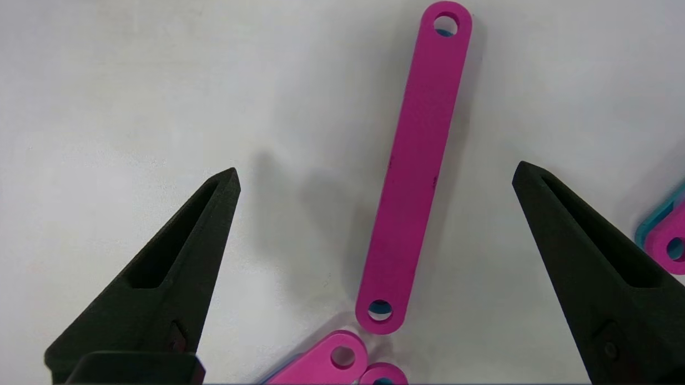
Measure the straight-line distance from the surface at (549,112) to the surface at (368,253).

Approximately 0.094 m

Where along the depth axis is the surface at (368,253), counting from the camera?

Approximately 0.137 m

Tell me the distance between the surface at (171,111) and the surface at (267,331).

Approximately 0.101 m

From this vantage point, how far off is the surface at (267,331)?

Approximately 0.151 m

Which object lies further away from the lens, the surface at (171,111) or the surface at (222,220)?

The surface at (171,111)

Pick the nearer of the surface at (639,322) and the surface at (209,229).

The surface at (639,322)

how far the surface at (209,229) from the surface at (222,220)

Approximately 0.012 m

